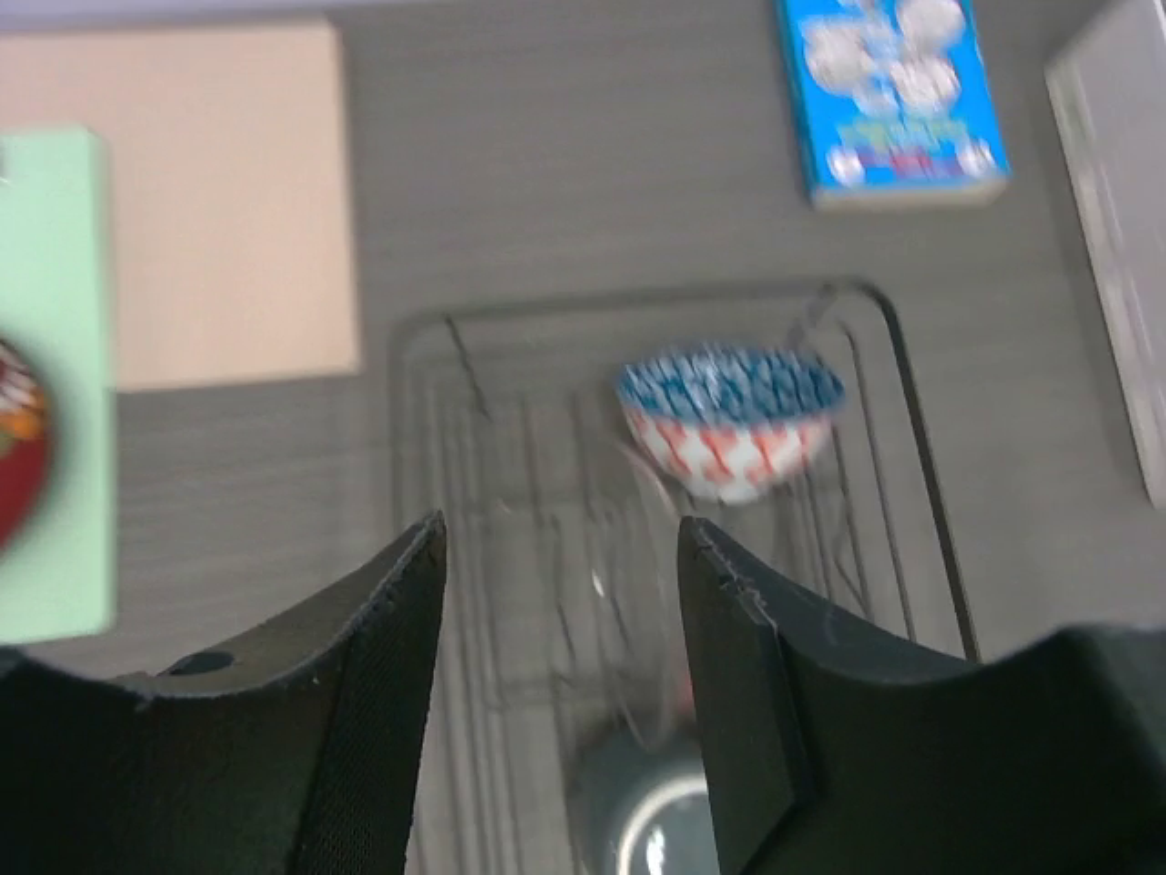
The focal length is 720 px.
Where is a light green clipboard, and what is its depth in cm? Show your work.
Pixel: (59, 564)
Edges: (58, 130), (58, 637)
Size in pixels = 637 - 130 = 507 px
True size ≈ 30.6 cm
Depth = focal length × true size / size in pixels = 720 × 30.6 / 507 = 43.5 cm
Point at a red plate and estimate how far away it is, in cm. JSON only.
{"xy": [22, 392], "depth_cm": 40.0}
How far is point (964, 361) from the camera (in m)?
0.475
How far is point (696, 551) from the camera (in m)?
0.126
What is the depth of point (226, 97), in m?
0.451
